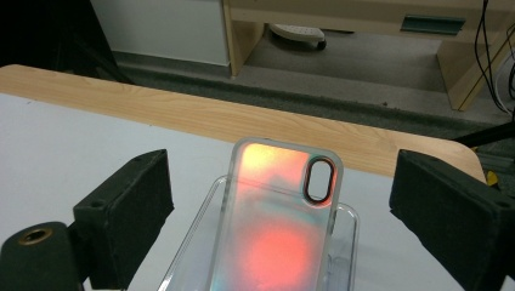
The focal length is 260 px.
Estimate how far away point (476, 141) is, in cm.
95.1
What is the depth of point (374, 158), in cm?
31.5
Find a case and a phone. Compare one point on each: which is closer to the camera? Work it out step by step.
Case: pixel (186, 277), depth ≈ 21.2 cm
Phone: pixel (281, 195), depth ≈ 17.5 cm
Compare the depths: 17.5 < 21.2
Closer: phone
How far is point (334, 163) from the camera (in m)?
0.167
